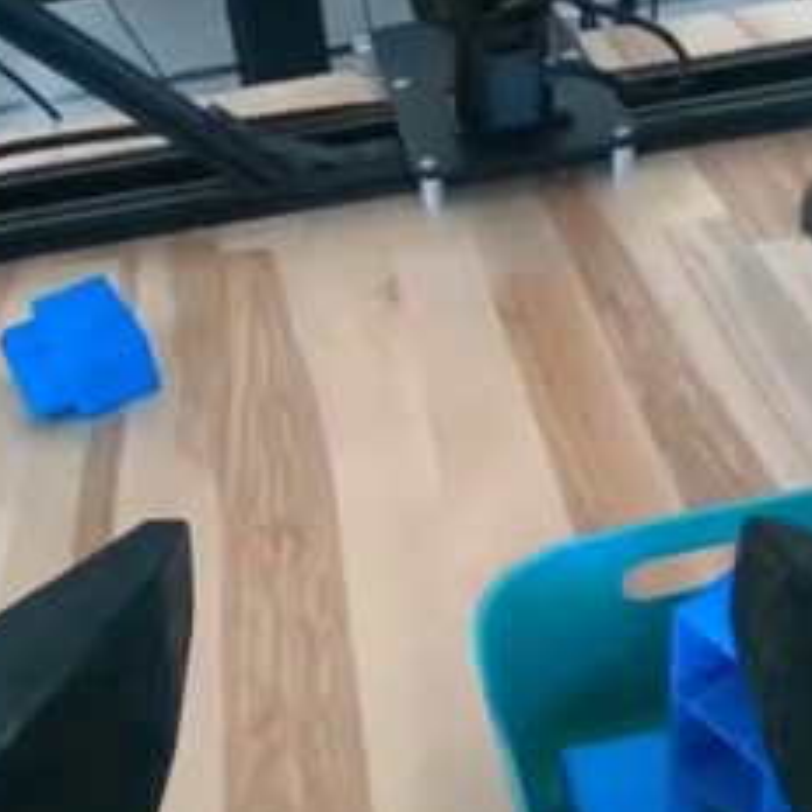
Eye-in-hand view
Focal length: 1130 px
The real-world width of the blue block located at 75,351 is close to 0.062 m.
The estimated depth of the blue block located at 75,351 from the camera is 0.509 m.
